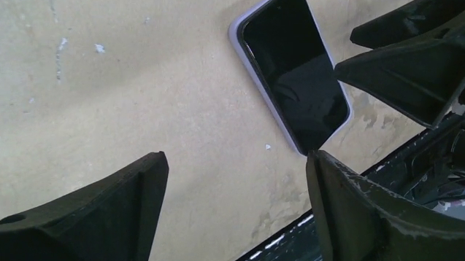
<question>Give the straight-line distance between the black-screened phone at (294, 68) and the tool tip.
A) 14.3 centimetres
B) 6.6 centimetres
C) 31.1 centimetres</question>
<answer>A)</answer>
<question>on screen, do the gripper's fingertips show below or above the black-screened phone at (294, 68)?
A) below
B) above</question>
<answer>A)</answer>
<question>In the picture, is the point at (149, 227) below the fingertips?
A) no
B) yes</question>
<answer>B)</answer>
